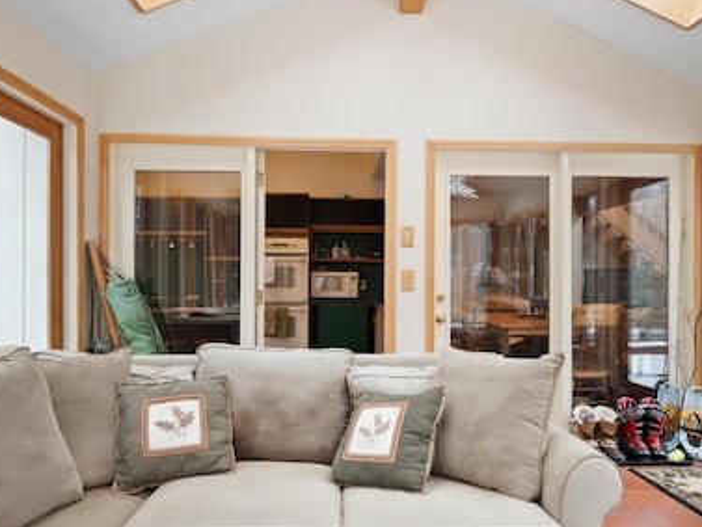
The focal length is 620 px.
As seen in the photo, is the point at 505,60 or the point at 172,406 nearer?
the point at 172,406

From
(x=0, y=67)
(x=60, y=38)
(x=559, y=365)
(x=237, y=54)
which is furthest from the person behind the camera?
(x=237, y=54)

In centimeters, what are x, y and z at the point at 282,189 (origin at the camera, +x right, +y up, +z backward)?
(-71, 77, -646)

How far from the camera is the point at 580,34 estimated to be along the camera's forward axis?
4.03 m

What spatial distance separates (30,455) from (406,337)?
256 centimetres

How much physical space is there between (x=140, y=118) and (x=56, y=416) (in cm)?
235

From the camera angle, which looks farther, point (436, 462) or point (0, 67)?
point (0, 67)

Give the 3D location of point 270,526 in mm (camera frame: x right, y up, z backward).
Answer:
(-226, -745, -1724)

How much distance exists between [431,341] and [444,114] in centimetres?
146

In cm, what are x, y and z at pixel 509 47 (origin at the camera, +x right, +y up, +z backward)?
(102, 138, -401)

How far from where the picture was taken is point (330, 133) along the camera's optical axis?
155 inches

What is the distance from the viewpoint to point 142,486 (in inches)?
79.9

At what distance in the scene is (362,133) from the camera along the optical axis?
13.0 feet

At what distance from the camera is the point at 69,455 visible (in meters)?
1.92

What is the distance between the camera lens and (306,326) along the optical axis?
5698 millimetres

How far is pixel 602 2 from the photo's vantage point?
3.67 m

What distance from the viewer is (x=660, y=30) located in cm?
368

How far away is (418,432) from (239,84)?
269 cm

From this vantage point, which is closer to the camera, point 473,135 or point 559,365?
point 559,365

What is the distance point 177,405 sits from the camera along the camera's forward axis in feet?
7.06

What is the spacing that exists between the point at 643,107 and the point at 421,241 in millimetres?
1690

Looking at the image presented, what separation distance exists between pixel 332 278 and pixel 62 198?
2.86 m

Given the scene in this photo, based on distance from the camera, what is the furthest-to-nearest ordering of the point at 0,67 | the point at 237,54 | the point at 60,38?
the point at 237,54
the point at 60,38
the point at 0,67
